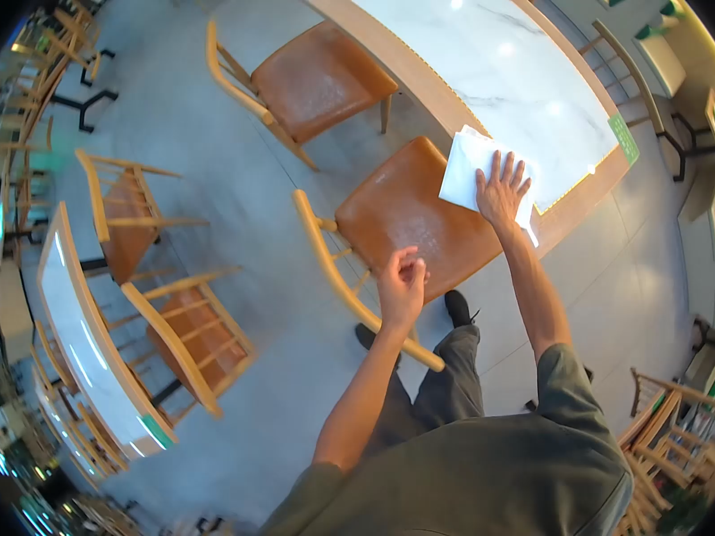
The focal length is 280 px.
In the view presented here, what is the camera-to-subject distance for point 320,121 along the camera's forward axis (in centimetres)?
77.9

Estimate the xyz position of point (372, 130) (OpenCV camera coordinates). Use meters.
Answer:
(0.073, -0.675, 1.230)

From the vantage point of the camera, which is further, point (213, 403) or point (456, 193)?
point (213, 403)

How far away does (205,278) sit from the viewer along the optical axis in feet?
3.131

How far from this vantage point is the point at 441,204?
771mm

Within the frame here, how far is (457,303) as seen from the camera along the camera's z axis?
1.243m

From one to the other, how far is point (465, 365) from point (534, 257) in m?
0.452

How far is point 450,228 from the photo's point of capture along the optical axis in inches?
31.18

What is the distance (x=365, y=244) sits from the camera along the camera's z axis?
848 millimetres

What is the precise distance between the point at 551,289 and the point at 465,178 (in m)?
0.272

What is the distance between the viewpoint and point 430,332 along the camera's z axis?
1.138 metres

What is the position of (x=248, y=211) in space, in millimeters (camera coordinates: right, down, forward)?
(-548, -284, 1285)

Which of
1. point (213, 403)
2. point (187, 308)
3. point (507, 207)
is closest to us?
point (507, 207)

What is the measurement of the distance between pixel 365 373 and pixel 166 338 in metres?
0.582

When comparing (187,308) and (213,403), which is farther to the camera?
(187,308)

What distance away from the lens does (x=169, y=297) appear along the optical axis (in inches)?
35.74

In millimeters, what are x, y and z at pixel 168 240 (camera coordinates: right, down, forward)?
(-1116, -161, 1335)

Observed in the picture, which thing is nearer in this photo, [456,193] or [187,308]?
[456,193]

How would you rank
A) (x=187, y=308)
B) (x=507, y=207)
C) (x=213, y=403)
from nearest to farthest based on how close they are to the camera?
1. (x=507, y=207)
2. (x=213, y=403)
3. (x=187, y=308)

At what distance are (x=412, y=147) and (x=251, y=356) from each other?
939 millimetres

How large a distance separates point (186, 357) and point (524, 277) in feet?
2.637

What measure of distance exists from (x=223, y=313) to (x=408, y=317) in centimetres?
81.0

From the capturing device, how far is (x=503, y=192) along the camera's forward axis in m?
0.464
